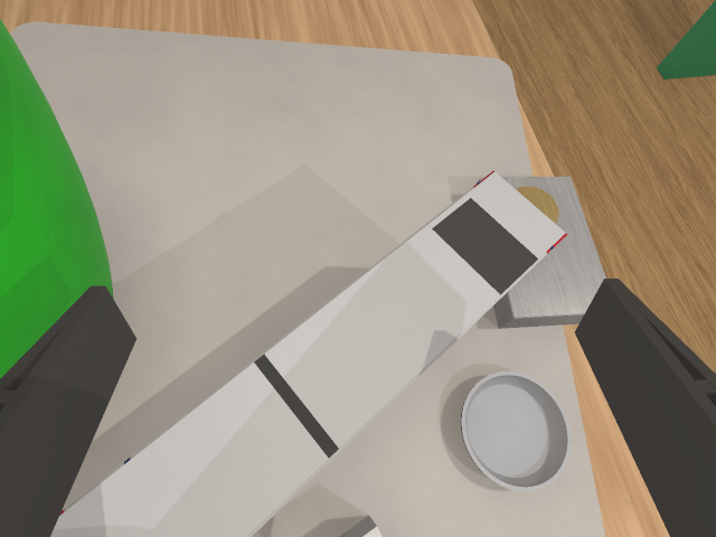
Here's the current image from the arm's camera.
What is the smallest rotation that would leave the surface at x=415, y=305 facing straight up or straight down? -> Approximately 0°
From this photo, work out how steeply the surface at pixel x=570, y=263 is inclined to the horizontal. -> Approximately 0°
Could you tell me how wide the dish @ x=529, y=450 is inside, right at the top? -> Approximately 4.7 centimetres
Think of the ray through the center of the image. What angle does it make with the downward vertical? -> Approximately 24°
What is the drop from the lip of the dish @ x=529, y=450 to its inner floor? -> Approximately 0.8 centimetres
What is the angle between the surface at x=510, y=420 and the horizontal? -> Approximately 0°
